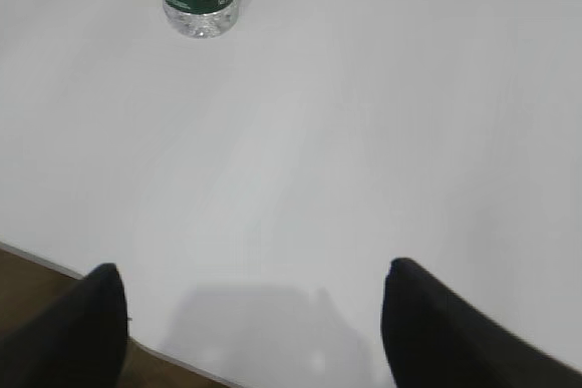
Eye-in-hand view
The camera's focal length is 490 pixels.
What movement along the gripper's own three axes takes its tips to the bottle near (199, 2) in centimeters?
Answer: 3.7 cm to the left, then 5.4 cm up, then 28.4 cm forward
